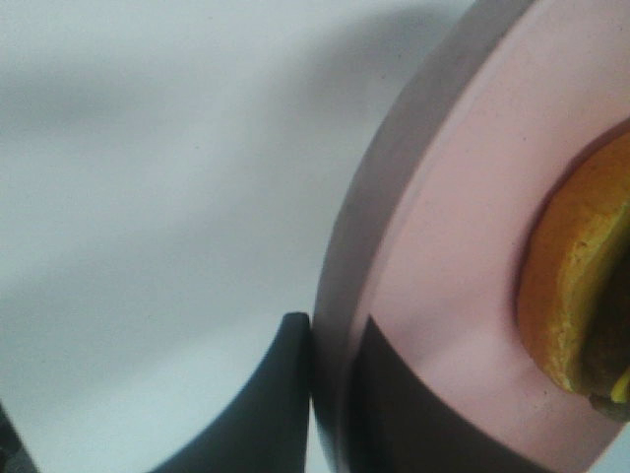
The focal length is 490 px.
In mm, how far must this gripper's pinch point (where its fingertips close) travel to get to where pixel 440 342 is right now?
44

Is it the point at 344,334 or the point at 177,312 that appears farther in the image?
the point at 177,312

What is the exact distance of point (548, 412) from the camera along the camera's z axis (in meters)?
0.17

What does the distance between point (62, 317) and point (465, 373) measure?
0.492 ft

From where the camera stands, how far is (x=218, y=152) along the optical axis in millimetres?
197

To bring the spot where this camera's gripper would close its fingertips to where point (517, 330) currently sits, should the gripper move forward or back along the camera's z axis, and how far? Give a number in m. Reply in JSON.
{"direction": "forward", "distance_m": 0.041}

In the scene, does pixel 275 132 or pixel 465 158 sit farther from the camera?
pixel 275 132

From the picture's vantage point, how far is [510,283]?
6.06 inches

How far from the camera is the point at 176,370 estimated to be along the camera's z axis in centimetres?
23.2

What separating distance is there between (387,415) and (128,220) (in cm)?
14.4

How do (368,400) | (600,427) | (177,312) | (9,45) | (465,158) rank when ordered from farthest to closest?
1. (177,312)
2. (600,427)
3. (9,45)
4. (465,158)
5. (368,400)

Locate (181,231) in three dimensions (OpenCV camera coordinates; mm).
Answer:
(-55, 5, 204)

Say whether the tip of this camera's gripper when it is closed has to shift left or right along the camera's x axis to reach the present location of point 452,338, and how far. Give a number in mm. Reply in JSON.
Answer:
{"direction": "right", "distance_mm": 41}

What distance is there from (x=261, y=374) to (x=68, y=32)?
128 mm

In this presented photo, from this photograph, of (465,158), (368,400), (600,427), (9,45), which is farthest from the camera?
(600,427)

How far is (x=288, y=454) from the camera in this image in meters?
0.06

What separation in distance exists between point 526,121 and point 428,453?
0.09 m

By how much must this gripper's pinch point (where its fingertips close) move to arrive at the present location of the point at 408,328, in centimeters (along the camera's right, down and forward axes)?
(2.5, -0.1, 1.4)

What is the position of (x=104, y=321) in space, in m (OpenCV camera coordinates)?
(-0.086, 0.042, 0.203)

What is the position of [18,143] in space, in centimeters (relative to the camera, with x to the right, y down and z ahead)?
(-9.5, -2.4, 16.0)

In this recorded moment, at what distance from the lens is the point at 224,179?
20.4cm

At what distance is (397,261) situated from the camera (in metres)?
0.12

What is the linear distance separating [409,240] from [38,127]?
4.89 inches

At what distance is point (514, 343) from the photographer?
0.529 feet

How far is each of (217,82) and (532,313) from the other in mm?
135

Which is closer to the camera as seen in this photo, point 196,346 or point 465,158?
point 465,158

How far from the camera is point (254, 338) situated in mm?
250
